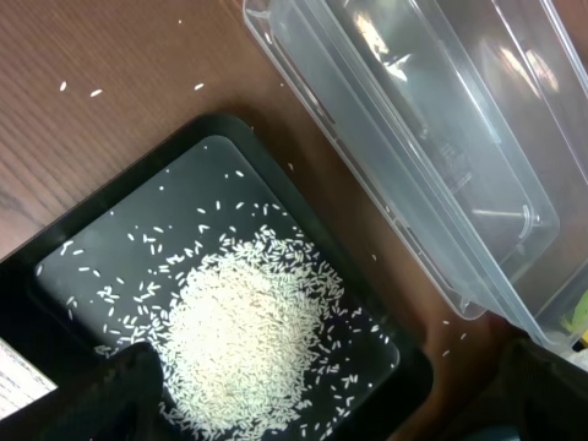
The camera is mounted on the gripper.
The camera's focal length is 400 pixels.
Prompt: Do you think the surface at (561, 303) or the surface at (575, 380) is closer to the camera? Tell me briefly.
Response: Closer: the surface at (575, 380)

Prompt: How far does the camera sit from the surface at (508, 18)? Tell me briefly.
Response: Somewhere near 258 mm.

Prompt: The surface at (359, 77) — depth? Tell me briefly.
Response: The surface at (359, 77) sits about 213 mm away.

